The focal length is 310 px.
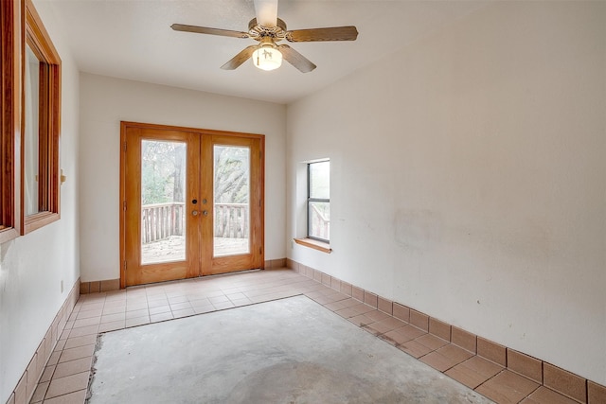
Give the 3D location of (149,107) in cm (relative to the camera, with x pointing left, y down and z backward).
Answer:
(202, -124, -411)

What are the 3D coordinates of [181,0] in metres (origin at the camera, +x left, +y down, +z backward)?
(0.91, -1.51, -2.35)

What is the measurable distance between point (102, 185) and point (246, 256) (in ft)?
7.09

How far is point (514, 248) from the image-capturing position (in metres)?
2.22

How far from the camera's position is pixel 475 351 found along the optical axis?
2.44 m

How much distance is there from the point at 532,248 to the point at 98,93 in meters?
4.72

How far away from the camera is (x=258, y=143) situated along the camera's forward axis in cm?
491

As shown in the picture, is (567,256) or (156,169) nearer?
(567,256)

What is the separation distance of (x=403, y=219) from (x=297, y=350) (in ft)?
5.07

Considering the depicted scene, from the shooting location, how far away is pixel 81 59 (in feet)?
11.1

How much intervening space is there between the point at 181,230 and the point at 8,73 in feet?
9.99

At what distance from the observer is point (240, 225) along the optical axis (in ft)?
15.9

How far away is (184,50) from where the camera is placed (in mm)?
3168

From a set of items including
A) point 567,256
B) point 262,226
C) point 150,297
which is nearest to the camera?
point 567,256

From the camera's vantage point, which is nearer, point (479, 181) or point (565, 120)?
point (565, 120)

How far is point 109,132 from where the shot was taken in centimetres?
389

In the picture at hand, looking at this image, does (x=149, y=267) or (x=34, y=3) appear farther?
(x=149, y=267)

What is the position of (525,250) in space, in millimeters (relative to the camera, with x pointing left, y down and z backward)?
(-1538, 334, -2168)

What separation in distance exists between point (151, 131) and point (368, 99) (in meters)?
2.82

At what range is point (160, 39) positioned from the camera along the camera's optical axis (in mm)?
2941

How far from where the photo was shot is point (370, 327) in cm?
289

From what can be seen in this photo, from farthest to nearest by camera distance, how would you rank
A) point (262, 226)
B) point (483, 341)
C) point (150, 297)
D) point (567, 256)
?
point (262, 226) → point (150, 297) → point (483, 341) → point (567, 256)

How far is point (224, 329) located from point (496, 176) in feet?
8.44
